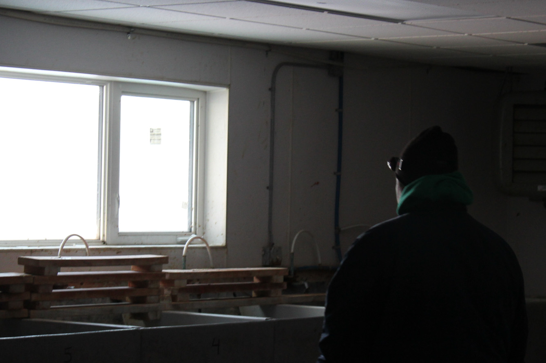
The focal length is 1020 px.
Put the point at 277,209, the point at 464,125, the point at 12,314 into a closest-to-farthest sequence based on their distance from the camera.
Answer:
the point at 12,314 < the point at 277,209 < the point at 464,125

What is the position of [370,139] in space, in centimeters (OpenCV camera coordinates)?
(77, -33, 810)

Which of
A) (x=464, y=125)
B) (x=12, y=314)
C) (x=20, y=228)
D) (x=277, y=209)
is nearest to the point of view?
(x=12, y=314)

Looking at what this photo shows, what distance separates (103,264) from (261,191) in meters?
1.89

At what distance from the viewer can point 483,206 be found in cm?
902

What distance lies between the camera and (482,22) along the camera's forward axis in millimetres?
6124

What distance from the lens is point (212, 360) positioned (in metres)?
5.23

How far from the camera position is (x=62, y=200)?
6.55 m

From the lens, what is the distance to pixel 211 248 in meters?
7.13

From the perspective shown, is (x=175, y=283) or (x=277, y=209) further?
(x=277, y=209)

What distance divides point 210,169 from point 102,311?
178 cm

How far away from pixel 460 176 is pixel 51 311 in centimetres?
332

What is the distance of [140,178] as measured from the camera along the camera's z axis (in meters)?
6.98

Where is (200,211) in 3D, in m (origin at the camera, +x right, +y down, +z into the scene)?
(-0.51, 0.21, 7.25)

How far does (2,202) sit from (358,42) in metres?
2.62

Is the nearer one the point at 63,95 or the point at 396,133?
the point at 63,95

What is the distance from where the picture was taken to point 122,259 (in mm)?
5843

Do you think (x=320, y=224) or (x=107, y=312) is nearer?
(x=107, y=312)

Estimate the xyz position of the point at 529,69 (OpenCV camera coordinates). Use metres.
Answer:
(2.22, -0.97, 8.77)

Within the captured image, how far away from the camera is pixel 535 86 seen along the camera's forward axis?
361 inches

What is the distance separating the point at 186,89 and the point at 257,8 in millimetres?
1521

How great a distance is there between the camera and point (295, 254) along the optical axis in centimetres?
761

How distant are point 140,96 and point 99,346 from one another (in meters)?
2.57
